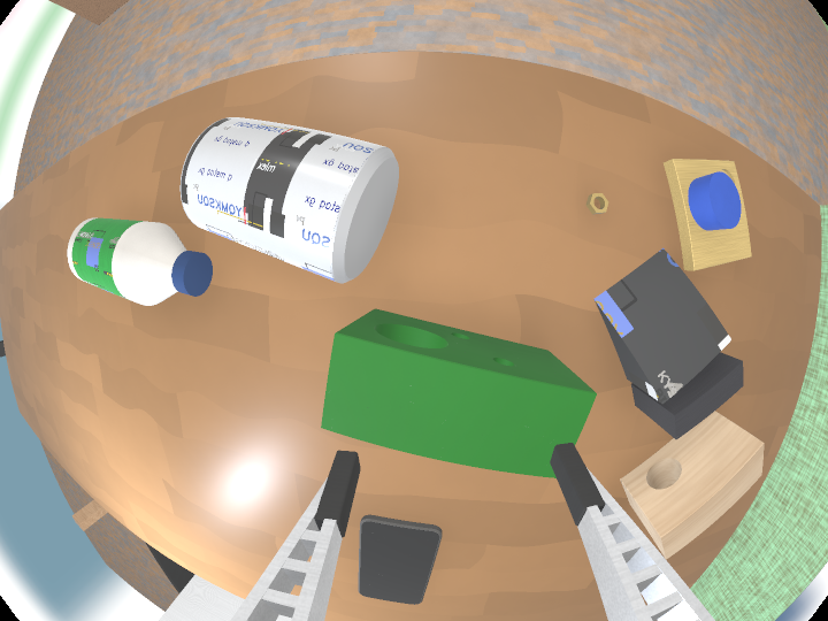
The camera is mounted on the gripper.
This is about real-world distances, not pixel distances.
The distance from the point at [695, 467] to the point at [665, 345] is 0.113 meters.
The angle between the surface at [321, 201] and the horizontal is 3 degrees.
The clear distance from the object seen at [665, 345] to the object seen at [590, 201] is 0.045 meters.
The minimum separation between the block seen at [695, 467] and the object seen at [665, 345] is 0.086 meters.
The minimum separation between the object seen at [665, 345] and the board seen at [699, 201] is 0.012 meters.
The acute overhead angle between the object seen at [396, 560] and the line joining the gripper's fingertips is 82 degrees.
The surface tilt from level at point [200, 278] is 90 degrees.
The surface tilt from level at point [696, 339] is 34 degrees.
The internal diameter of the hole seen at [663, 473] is 0.032 meters.
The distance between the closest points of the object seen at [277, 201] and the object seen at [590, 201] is 0.120 meters.
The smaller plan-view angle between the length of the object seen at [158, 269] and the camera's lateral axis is 11 degrees.
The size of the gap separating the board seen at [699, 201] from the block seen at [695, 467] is 0.126 meters.
